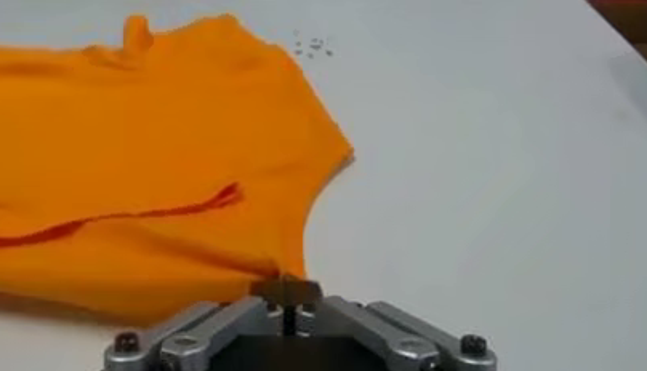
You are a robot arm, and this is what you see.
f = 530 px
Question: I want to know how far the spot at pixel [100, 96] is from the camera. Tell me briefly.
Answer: Depth: 424 mm.

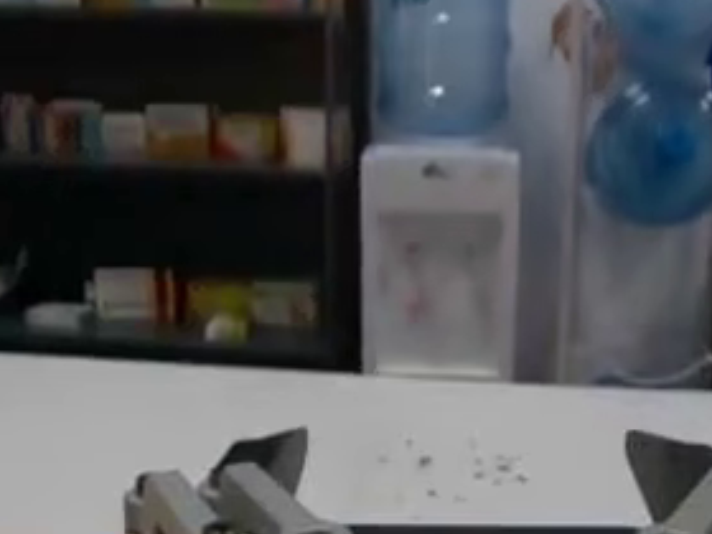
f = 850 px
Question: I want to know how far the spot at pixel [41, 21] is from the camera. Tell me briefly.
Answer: Depth: 1977 mm.

